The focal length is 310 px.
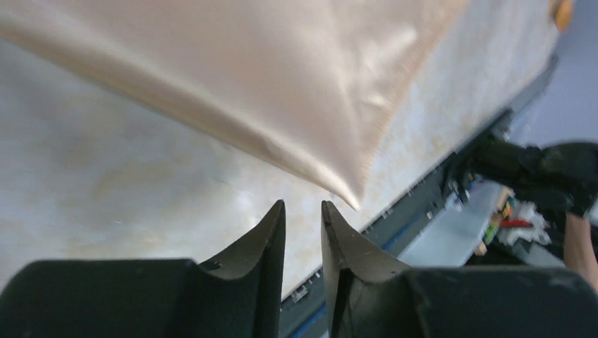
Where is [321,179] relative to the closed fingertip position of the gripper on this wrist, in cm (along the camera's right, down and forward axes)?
(1.2, -1.2, 6.5)

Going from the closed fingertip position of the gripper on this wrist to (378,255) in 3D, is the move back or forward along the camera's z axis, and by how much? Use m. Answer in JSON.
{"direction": "back", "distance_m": 0.068}

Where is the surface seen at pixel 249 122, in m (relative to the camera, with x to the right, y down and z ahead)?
(-0.027, -0.024, 0.153)

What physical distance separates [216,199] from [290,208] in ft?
0.21

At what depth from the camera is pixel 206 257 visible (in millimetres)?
177

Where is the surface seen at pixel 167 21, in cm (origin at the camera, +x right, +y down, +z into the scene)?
(-5.0, -5.4, 11.0)

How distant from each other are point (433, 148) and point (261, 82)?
261 mm

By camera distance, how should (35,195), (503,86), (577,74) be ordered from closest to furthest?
(35,195) < (503,86) < (577,74)

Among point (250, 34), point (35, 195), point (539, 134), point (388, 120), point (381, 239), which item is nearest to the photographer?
point (35, 195)

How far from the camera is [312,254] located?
26.3cm

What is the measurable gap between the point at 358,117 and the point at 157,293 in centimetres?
19.9

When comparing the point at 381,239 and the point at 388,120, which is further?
the point at 381,239

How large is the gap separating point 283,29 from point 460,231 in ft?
2.10

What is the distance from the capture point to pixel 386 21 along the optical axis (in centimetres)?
19.2

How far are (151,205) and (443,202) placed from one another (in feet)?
1.36

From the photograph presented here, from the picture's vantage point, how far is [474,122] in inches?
15.94

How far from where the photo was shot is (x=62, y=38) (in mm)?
93

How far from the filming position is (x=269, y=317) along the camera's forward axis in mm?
62

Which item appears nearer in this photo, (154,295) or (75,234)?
(154,295)

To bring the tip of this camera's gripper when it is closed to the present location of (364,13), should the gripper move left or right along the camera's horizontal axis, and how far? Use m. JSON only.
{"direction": "right", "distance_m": 0.035}

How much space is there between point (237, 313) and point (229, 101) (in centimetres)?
11.0

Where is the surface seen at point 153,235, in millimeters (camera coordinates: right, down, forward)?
(-73, 32, 146)

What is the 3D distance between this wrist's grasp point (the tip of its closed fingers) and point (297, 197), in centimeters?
6.2

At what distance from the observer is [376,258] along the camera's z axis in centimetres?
7.8

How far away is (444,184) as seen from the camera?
41.8cm

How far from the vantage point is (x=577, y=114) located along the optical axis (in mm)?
607

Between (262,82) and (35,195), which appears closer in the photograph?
(35,195)
